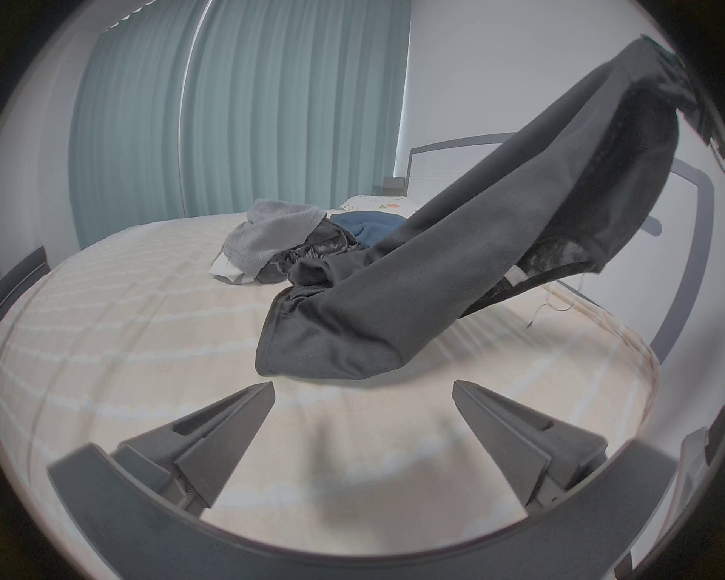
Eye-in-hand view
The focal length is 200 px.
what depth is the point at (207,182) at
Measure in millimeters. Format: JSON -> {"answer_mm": 1112}
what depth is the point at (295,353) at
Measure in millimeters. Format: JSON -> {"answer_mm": 180}
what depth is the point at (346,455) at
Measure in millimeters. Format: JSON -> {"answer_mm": 116}
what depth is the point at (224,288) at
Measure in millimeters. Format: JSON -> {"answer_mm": 293}
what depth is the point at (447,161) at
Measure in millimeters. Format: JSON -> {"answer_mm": 800}
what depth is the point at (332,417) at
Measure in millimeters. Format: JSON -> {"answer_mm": 142}
